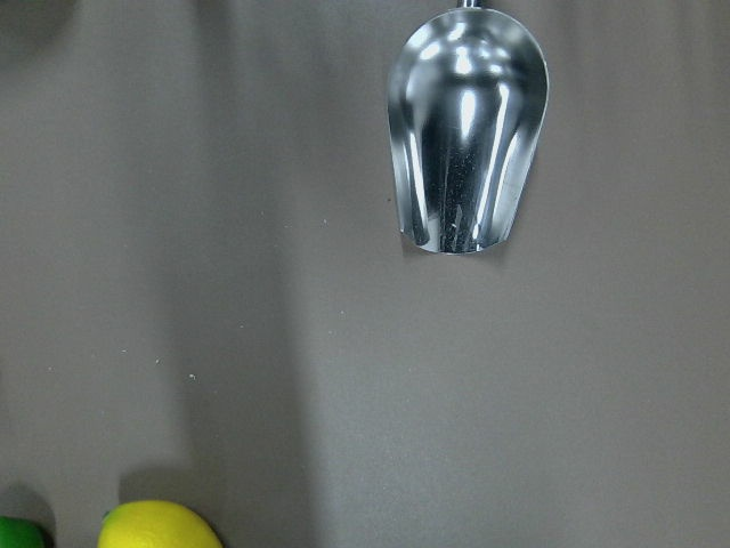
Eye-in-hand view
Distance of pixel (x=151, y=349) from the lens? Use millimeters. 370 mm
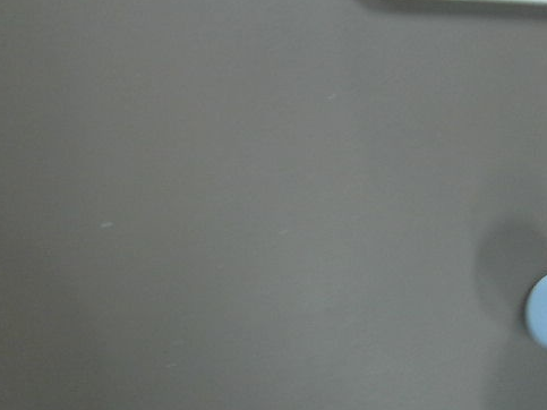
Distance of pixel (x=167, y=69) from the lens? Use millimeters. 305 mm
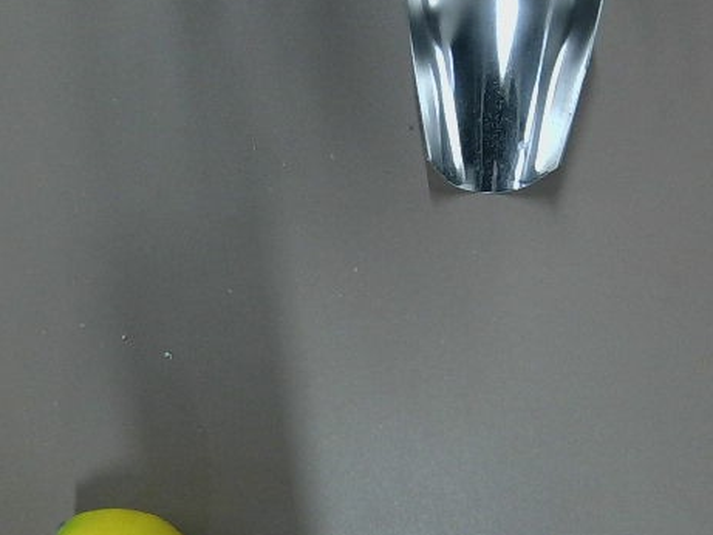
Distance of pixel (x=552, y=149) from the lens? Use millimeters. 374 mm
